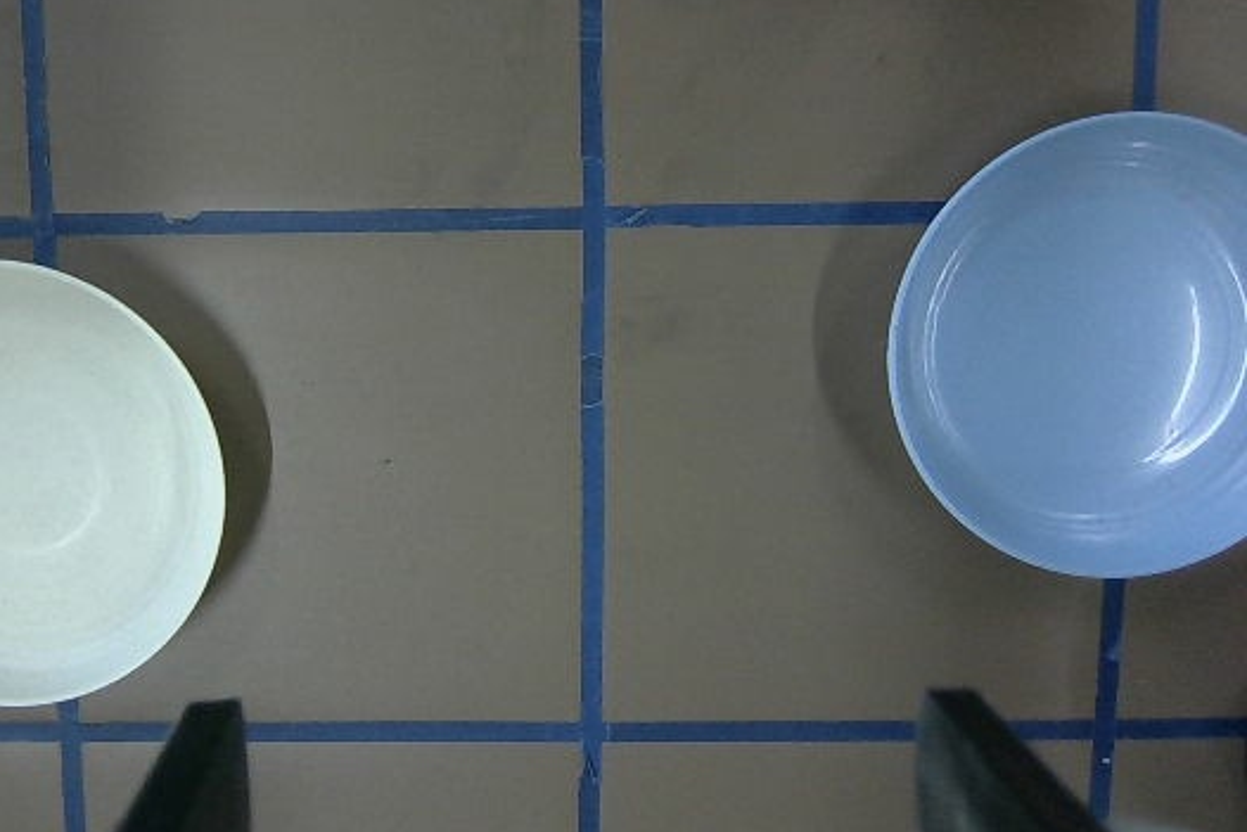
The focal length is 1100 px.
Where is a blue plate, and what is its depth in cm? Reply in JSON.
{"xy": [1070, 309], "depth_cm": 48.3}
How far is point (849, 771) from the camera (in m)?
0.515
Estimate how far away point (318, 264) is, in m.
0.495
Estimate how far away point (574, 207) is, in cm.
48.9
